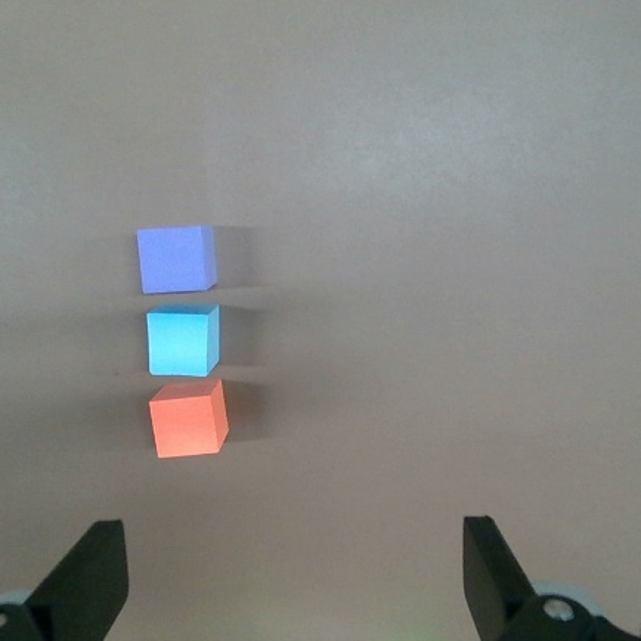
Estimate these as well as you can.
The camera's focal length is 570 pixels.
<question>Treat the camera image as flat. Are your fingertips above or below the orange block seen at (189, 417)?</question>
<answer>Below.</answer>
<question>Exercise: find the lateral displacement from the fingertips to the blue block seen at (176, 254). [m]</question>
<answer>Left: 0.130 meters.</answer>
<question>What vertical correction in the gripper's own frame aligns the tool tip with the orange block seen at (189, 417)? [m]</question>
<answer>Down: 0.082 meters.</answer>
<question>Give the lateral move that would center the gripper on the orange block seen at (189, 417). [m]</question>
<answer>Left: 0.127 meters.</answer>
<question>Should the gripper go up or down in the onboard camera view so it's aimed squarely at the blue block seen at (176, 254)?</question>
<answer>Up.</answer>
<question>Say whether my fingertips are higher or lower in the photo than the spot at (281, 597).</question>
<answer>Higher.</answer>
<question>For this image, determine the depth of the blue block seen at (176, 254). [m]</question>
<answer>0.528 meters.</answer>
